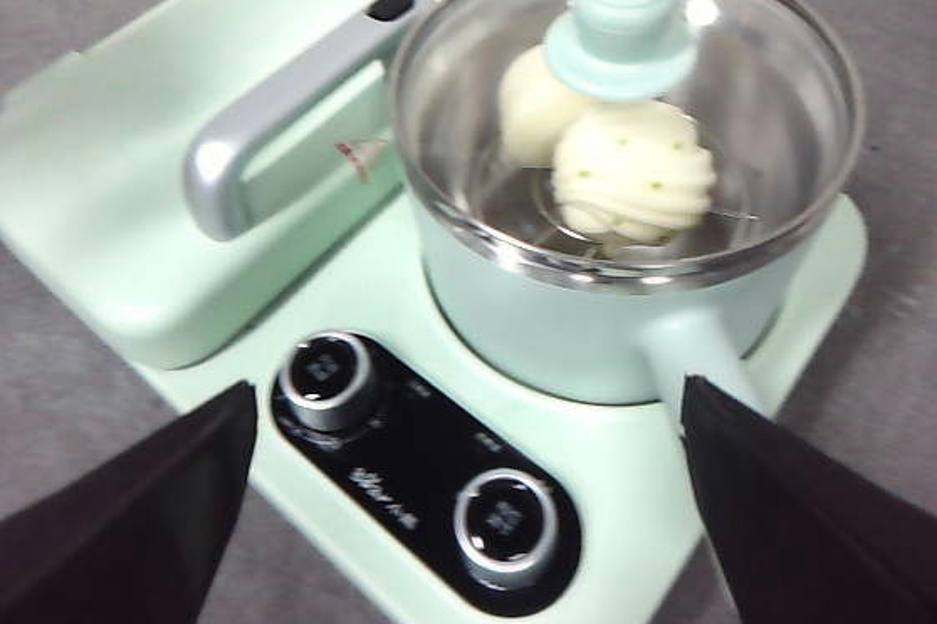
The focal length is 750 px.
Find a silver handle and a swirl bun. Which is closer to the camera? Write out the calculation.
Silver handle: pixel (279, 108), depth ≈ 29.6 cm
Swirl bun: pixel (638, 175), depth ≈ 25.9 cm
Compare the depths: 25.9 < 29.6
Closer: swirl bun
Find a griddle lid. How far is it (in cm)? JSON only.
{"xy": [138, 182], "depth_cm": 32.4}
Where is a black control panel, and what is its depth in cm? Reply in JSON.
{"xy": [424, 467], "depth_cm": 27.5}
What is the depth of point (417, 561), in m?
0.26
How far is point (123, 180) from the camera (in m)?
0.33
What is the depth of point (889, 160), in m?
0.42
